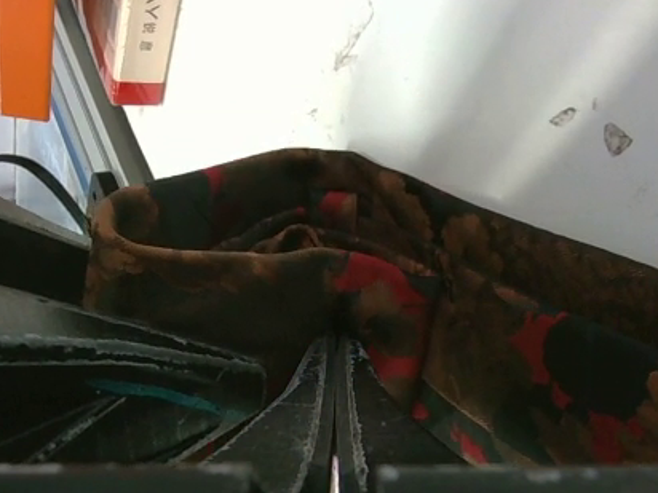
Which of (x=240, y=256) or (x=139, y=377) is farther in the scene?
(x=240, y=256)

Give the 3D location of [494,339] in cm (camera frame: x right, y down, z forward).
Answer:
(3.4, 1.9, 12.7)

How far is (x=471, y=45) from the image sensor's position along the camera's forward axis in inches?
5.17

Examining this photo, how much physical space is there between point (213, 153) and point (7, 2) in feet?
0.306

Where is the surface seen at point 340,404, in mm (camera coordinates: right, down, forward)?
(2, 26, 100)

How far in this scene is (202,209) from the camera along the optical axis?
0.471 ft

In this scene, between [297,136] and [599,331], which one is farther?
[297,136]

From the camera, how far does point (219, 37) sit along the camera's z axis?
0.733 feet

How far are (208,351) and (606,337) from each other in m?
0.071

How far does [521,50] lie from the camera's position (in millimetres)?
121

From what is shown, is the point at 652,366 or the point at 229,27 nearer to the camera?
the point at 652,366

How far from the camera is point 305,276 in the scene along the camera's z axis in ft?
0.441

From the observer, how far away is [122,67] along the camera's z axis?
0.847ft

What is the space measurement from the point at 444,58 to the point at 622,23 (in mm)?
42

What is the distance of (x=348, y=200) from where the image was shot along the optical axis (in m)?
0.165

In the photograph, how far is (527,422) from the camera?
120 mm

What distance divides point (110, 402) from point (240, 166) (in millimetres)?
68
